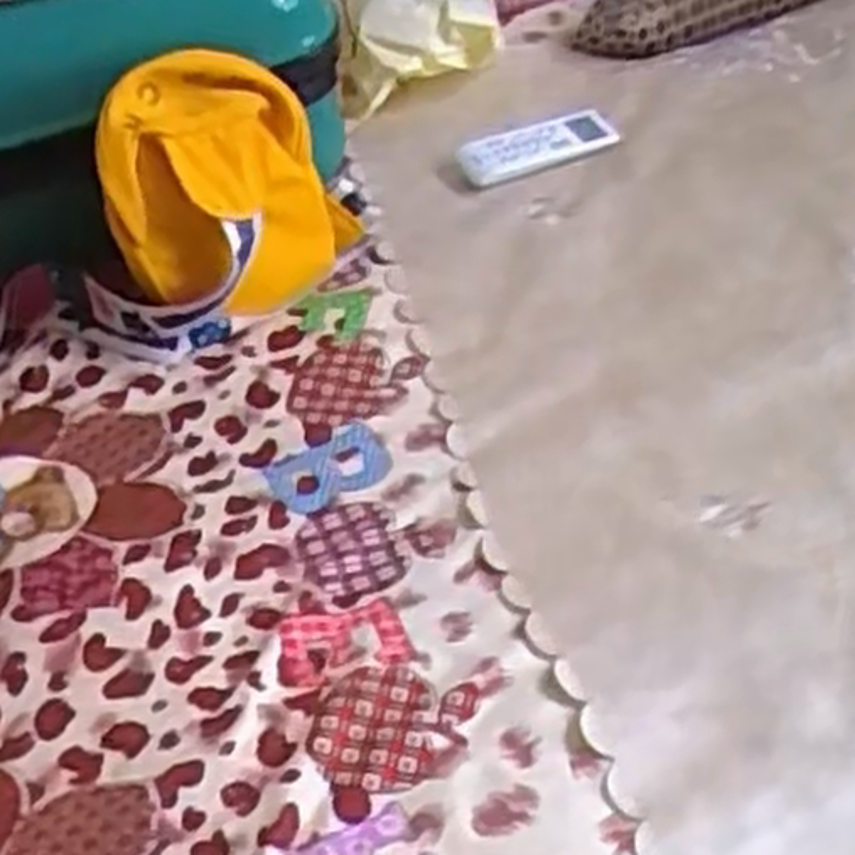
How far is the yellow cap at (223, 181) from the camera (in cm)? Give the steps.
Opposite edges: (195, 47), (194, 349)
True size ≈ 21.1 cm
Size in pixels = √((195 − 194)² + (349 − 47)²) = 302 px
Focal length ≈ 1320 px
Distance from the camera = focal length × true size ÷ size in pixels = 1320 × 21.1 ÷ 302 = 92.2 cm
